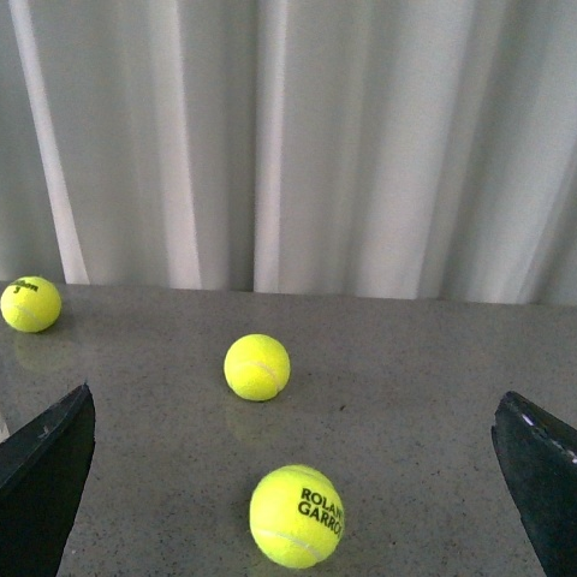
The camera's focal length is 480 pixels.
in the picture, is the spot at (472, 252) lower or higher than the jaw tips In the picture, the spot at (472, 252) appears higher than the jaw tips.
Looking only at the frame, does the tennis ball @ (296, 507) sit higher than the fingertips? No.
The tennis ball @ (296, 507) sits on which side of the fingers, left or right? Right, I think.
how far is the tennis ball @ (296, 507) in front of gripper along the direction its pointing Around 131 millimetres forward.
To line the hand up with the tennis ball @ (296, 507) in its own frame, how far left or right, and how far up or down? It's 25 millimetres right and 216 millimetres down in the gripper's frame.
